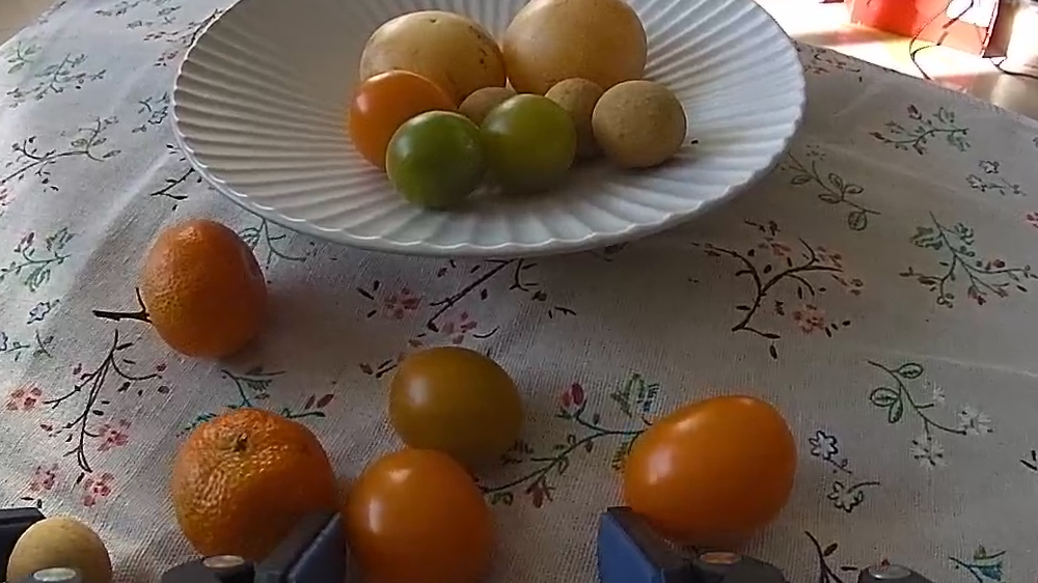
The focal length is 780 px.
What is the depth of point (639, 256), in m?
0.219
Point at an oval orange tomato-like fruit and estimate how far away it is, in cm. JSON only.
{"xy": [711, 468], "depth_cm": 14.9}
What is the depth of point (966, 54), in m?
0.918
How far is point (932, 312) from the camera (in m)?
0.205
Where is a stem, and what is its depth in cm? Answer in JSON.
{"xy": [119, 315], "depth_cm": 21.7}
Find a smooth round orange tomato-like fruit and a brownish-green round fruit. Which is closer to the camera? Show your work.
Smooth round orange tomato-like fruit: pixel (418, 525), depth ≈ 15.1 cm
Brownish-green round fruit: pixel (457, 408), depth ≈ 17.1 cm
Compare the depths: 15.1 < 17.1
Closer to the camera: smooth round orange tomato-like fruit
